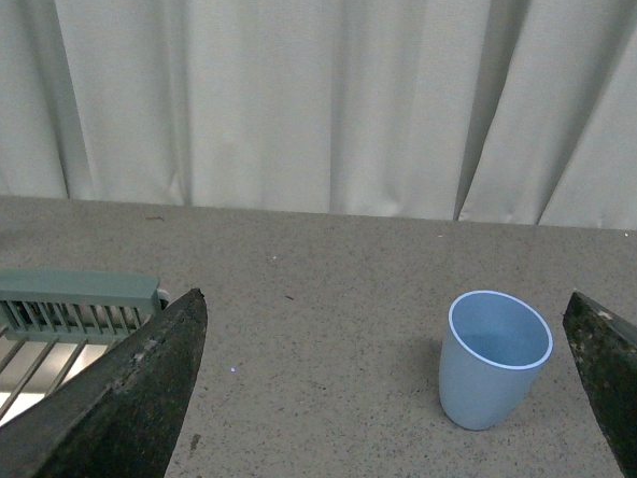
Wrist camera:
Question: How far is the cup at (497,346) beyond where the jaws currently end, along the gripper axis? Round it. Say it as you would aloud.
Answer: twenty centimetres

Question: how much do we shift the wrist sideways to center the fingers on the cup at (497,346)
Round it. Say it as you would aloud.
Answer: right by thirteen centimetres

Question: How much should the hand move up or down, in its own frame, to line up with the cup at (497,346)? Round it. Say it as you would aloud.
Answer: down by twenty-one centimetres

